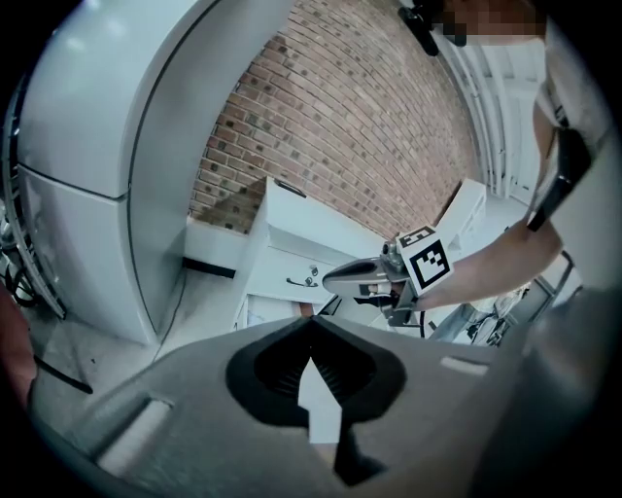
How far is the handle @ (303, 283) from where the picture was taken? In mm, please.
Roughly 472 millimetres
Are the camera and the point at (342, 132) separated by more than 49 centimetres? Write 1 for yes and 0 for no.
1
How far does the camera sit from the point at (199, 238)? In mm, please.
Roughly 776 millimetres
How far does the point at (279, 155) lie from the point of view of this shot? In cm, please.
Roughly 70.4 centimetres
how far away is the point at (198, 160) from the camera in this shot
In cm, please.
Roughly 51.4 centimetres
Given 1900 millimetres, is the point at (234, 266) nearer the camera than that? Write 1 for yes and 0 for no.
1
